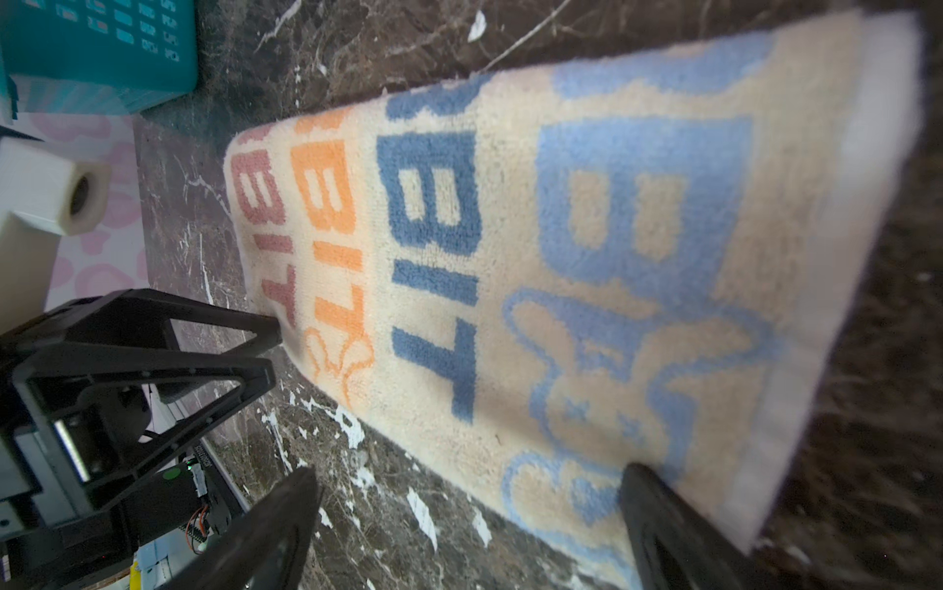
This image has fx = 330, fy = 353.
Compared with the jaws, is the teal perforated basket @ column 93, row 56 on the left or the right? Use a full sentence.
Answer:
In this image, the teal perforated basket @ column 93, row 56 sits on the gripper's left.
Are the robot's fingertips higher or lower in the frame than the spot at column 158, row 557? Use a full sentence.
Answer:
The robot's fingertips are higher in the frame.
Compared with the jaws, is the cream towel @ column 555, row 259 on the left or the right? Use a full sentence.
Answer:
In this image, the cream towel @ column 555, row 259 sits on the gripper's right.
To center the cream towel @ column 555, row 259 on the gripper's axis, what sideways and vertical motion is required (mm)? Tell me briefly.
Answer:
You'd move 25 millimeters to the right and 54 millimeters up.
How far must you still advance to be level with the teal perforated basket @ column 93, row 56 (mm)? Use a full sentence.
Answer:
Projected onto the approach axis, the distance from the fingertips to the teal perforated basket @ column 93, row 56 comes to 208 millimeters.
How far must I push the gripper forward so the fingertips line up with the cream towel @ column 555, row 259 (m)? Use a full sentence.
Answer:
The gripper's remaining advance to be level with the cream towel @ column 555, row 259 is 0.025 meters.
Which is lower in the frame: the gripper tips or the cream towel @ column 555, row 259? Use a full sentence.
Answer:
In the frame, the gripper tips appear lower than the cream towel @ column 555, row 259.
